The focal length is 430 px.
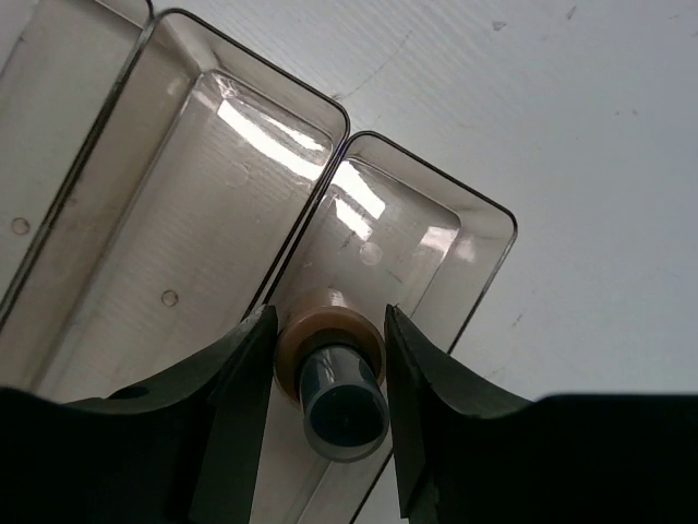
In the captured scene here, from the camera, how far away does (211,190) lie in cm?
21.4

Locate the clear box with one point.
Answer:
(436, 234)

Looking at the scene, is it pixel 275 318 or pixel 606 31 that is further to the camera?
pixel 606 31

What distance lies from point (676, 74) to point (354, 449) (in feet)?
0.87

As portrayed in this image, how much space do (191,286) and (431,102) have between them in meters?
0.16

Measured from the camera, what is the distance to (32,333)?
18.7 centimetres

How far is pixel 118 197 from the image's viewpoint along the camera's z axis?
0.20 metres

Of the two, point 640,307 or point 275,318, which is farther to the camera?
point 640,307

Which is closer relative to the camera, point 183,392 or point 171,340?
point 183,392

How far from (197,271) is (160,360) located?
0.169 ft

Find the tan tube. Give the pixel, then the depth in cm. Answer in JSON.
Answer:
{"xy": [328, 340], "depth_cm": 13.9}

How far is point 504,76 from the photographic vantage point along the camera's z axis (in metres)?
0.22

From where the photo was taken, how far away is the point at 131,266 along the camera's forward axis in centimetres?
21.5

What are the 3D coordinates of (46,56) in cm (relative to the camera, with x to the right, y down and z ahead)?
(-14.2, -9.9, 19.8)

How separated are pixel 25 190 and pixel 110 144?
8.0cm

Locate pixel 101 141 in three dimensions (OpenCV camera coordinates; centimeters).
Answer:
(-9.0, -4.6, 15.4)

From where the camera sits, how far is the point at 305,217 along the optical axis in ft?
0.72

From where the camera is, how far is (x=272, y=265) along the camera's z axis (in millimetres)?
222

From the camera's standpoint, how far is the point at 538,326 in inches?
9.60
